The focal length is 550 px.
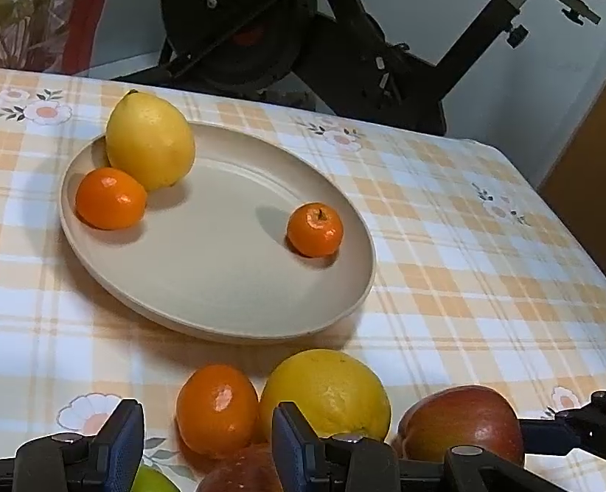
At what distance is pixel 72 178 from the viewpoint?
0.992 feet

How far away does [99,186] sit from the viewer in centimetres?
29.0

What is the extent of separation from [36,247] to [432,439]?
22.9cm

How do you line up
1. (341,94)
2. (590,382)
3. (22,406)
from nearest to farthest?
(22,406)
(590,382)
(341,94)

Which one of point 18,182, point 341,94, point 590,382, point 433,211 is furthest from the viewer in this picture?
point 341,94

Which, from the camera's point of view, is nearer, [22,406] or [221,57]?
[22,406]

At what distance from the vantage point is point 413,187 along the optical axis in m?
0.494

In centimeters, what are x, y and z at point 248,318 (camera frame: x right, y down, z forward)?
(-2.9, 4.0, 29.9)

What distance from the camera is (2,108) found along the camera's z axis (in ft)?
1.210

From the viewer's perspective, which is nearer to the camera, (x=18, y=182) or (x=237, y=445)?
(x=237, y=445)

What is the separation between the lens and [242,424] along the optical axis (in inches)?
8.73

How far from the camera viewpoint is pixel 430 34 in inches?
54.85

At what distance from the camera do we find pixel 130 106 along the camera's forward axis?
1.040 ft

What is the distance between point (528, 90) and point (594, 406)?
1.265 m

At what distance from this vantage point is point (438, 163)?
1.840 feet

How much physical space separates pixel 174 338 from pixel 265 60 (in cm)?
121.2

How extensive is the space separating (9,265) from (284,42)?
1175 mm

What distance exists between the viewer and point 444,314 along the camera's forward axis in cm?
37.4

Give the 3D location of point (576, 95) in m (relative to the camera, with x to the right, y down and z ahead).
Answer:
(0.724, -0.392, 1.271)

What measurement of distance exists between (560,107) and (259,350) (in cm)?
131.1

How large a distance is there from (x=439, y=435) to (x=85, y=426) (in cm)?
15.5

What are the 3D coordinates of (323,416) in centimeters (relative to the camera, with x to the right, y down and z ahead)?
(0.9, 6.7, 21.1)

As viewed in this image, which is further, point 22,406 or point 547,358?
point 547,358
